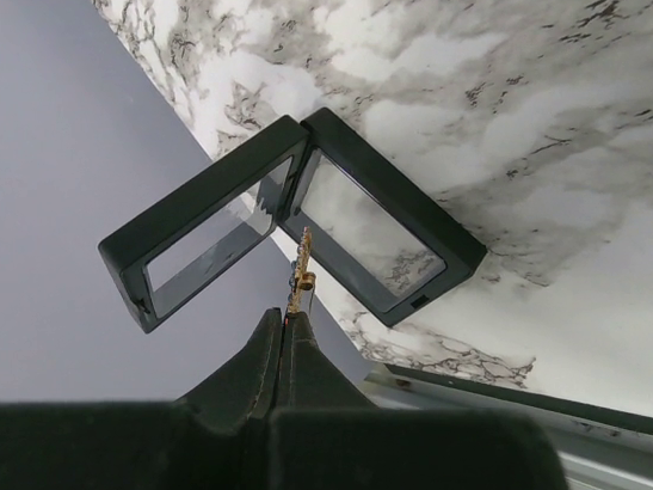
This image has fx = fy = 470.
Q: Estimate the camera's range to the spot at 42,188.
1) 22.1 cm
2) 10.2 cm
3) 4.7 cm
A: 1) 22.1 cm
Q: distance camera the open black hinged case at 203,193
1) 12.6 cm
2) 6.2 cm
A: 1) 12.6 cm
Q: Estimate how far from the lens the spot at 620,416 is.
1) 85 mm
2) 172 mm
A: 2) 172 mm
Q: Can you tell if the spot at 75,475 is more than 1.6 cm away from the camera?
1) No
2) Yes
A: 2) Yes
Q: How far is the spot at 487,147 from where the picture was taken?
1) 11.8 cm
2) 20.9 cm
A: 1) 11.8 cm
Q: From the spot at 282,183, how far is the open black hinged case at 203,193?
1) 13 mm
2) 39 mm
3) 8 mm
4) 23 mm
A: 2) 39 mm
